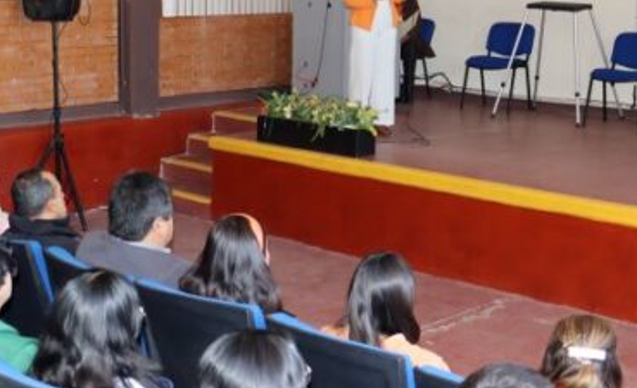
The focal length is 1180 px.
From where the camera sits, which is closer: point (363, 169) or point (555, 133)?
point (363, 169)

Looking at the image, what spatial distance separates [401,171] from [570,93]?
3.78m

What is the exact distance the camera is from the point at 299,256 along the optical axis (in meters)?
7.73

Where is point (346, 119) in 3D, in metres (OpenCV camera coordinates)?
(0.18, -0.50, 7.89)

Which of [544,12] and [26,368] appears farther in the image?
[544,12]

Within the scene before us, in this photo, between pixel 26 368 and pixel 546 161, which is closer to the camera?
pixel 26 368

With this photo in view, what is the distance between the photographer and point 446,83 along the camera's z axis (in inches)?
457

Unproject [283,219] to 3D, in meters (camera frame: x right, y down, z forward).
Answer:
(-0.24, 0.18, 8.18)

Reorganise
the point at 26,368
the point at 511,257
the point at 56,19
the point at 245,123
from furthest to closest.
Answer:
1. the point at 245,123
2. the point at 56,19
3. the point at 511,257
4. the point at 26,368

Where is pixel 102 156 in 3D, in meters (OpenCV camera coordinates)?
(-1.66, -0.29, 9.09)

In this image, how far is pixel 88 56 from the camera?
30.3 ft

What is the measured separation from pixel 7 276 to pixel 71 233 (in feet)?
4.54

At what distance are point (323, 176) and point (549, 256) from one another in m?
1.78

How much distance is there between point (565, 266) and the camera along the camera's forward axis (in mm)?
6662

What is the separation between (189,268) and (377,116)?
4067mm

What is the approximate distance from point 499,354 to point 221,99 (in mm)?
4962

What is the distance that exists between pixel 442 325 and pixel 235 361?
4.01 m

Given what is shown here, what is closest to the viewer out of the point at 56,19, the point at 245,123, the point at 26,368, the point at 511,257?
the point at 26,368

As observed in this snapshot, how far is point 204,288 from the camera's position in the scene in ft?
12.6

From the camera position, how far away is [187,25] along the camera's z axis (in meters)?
9.86

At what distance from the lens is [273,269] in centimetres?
738

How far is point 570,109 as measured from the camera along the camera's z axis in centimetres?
1065

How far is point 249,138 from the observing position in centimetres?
873
